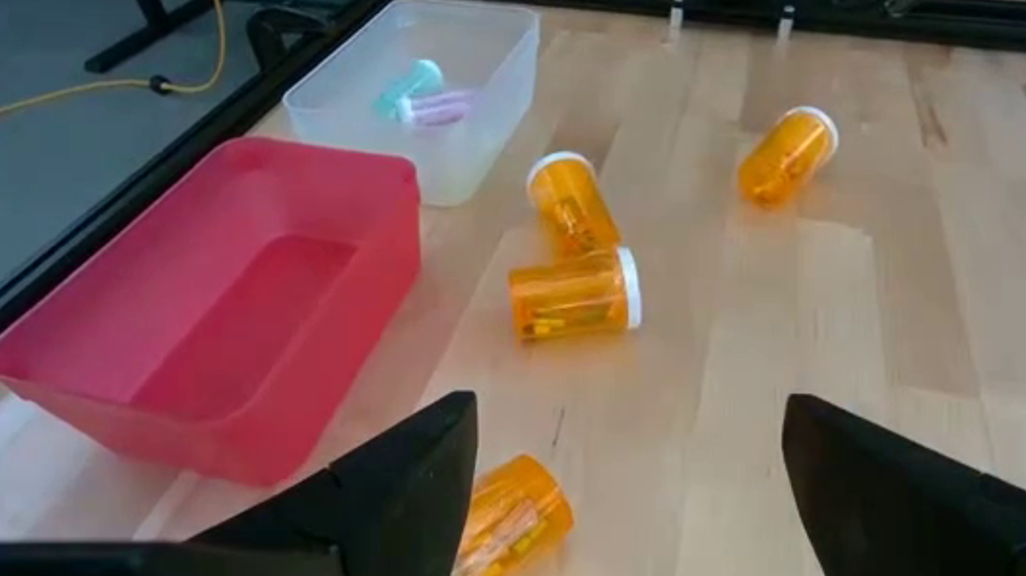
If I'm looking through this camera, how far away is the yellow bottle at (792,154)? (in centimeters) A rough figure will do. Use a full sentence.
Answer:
Relative to the camera, the yellow bottle at (792,154) sits at a depth of 43 centimeters.
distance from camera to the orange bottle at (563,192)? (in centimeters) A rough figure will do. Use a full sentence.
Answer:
The distance between the lens and the orange bottle at (563,192) is 40 centimeters.
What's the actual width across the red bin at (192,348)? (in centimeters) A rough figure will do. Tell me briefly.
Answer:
Measured across, the red bin at (192,348) comes to 14 centimeters.
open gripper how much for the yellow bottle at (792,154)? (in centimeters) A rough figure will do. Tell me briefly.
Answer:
The yellow bottle at (792,154) measures 4 centimeters across.
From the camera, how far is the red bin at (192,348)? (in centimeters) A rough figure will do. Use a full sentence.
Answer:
The red bin at (192,348) is at a depth of 35 centimeters.
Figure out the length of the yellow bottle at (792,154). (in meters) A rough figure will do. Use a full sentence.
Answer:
Based on the photo, the length of the yellow bottle at (792,154) is estimated at 0.08 meters.
